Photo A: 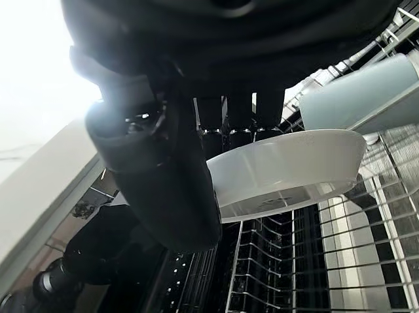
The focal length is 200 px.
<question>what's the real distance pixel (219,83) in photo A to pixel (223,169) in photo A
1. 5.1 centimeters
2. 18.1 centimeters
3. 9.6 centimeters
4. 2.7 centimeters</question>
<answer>1. 5.1 centimeters</answer>
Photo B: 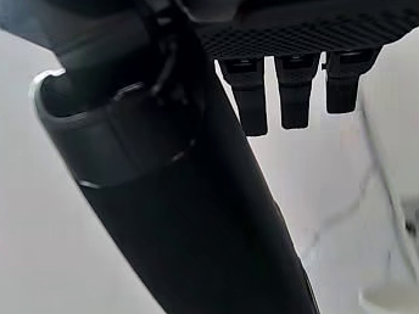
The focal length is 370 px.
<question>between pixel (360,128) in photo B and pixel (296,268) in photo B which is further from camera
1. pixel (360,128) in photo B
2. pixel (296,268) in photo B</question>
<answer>1. pixel (360,128) in photo B</answer>
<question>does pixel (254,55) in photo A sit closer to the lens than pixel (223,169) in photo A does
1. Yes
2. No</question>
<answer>1. Yes</answer>
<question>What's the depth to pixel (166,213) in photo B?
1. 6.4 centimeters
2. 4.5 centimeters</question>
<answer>1. 6.4 centimeters</answer>
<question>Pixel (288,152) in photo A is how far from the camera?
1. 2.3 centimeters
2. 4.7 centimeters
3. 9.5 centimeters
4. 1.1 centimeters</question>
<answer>3. 9.5 centimeters</answer>
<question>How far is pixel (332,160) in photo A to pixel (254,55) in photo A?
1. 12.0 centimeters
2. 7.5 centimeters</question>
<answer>2. 7.5 centimeters</answer>
